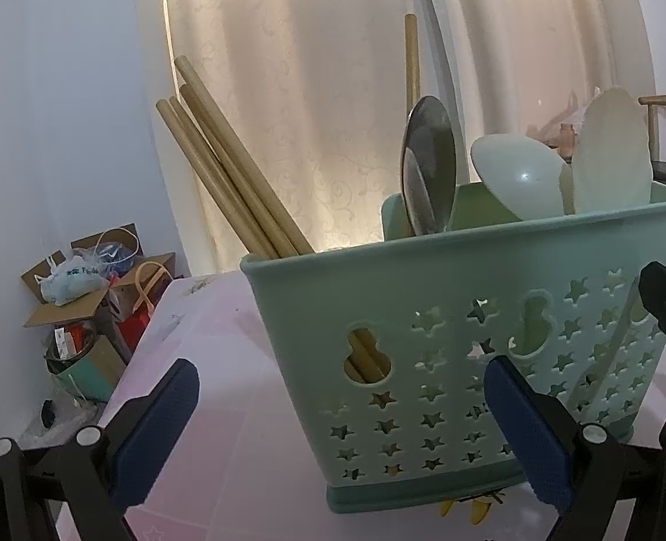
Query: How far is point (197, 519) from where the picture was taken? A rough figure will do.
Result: 7in.
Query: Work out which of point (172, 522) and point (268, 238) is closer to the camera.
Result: Point (268, 238).
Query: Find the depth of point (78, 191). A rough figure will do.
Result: 44in.
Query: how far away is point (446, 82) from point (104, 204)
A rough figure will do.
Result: 54in.
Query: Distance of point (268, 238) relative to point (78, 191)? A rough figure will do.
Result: 58in.
